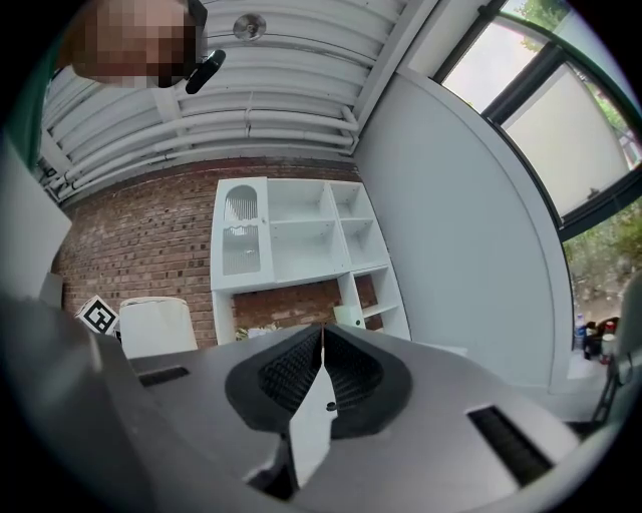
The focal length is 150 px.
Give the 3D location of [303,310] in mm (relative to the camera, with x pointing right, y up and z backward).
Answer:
(-133, -403, -979)

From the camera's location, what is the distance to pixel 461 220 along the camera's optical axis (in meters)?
0.721

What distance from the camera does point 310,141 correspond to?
1356 mm

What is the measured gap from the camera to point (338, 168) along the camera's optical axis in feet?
5.183

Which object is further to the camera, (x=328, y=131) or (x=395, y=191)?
(x=328, y=131)

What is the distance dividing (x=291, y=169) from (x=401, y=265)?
1368 mm

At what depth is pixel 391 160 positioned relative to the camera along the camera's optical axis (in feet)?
3.851

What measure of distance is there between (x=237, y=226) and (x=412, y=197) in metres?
1.221

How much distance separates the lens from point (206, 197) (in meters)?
1.051

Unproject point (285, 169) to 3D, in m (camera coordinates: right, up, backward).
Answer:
(-0.372, 0.798, -1.367)

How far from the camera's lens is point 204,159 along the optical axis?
1167mm

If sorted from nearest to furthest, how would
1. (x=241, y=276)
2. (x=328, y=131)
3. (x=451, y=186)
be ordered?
(x=241, y=276), (x=451, y=186), (x=328, y=131)

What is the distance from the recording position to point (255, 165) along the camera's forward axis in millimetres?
1293

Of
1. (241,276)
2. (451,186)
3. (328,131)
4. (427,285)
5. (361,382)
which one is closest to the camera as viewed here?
(361,382)

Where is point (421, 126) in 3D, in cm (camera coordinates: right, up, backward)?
(73.3, 92.2, -81.5)

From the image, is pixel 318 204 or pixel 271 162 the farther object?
pixel 271 162

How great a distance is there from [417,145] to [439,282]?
1.019 meters

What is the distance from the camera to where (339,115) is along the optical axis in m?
1.358

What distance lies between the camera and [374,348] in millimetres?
68

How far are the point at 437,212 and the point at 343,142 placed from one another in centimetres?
111.5

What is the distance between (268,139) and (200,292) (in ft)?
4.658

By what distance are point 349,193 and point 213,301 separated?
1157 mm

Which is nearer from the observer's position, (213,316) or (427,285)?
(213,316)
